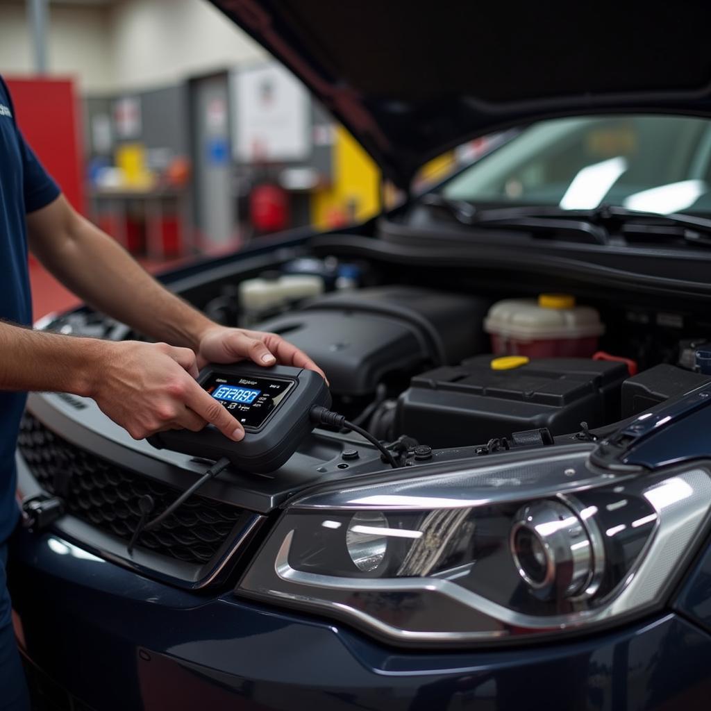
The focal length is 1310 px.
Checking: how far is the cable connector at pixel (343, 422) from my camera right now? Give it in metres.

1.50 meters

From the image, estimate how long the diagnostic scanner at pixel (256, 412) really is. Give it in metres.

0.21 meters

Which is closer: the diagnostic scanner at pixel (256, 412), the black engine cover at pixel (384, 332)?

the diagnostic scanner

